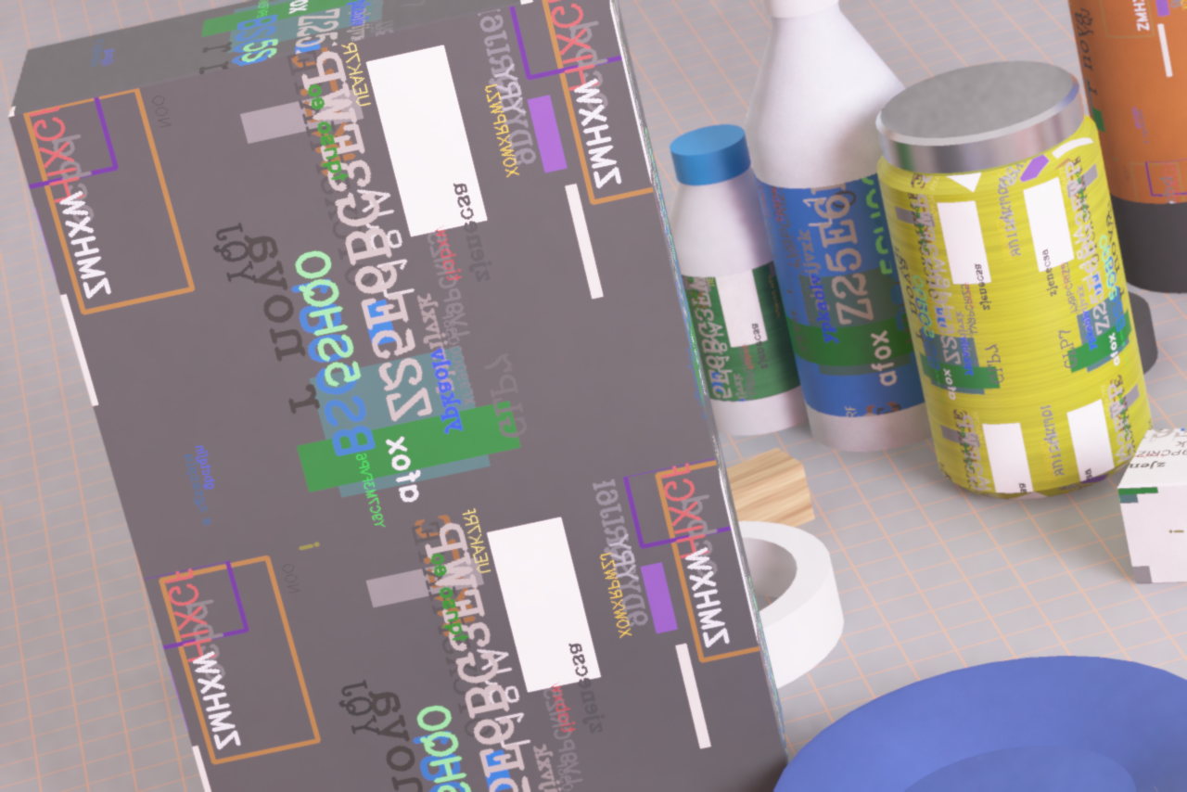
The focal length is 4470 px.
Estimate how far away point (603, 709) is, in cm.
147.9
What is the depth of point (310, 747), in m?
1.482
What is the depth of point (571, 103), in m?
1.395
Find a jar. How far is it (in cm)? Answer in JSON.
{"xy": [1013, 279], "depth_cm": 161.7}
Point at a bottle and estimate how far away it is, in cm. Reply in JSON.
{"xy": [733, 285], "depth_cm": 174.0}
